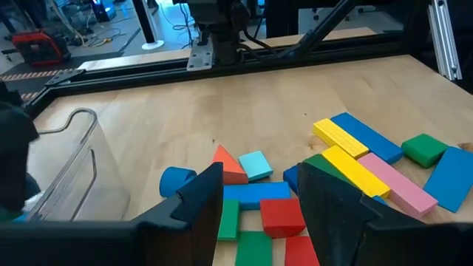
Q1. Please say which is farther from the gripper's fingertips: the long green block seen at <255, 242> or the yellow block seen at <362, 177>.
A1. yellow block

Q2. Judging by the camera view, is the short blue block seen at <448, 183> within 40cm of the gripper's fingertips, straight-line? Return a boolean.
A2. true

